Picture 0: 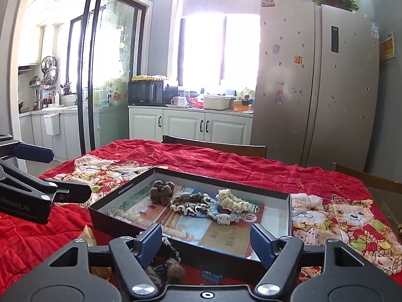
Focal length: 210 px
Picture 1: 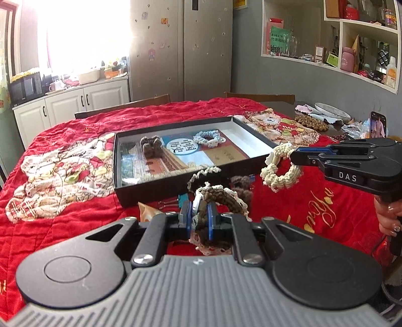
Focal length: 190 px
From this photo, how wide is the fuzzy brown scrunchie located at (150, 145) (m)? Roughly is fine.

Around 0.04 m

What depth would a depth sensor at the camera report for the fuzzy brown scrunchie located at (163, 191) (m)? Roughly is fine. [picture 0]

Around 0.40 m

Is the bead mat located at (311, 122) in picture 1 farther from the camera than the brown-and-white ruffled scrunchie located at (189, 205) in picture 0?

Yep

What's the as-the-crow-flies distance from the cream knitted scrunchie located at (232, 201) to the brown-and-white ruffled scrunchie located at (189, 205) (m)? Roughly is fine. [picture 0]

Around 0.09 m

